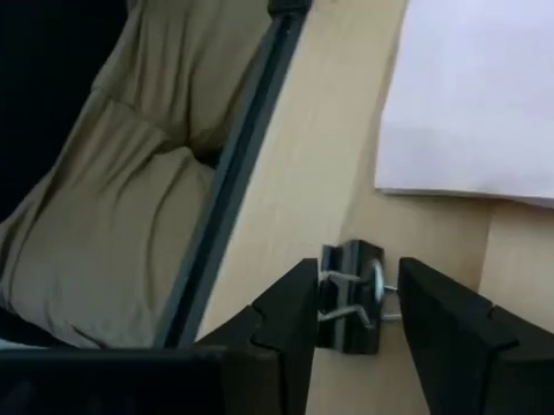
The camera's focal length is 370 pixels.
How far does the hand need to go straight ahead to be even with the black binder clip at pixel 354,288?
0.7 centimeters ahead.
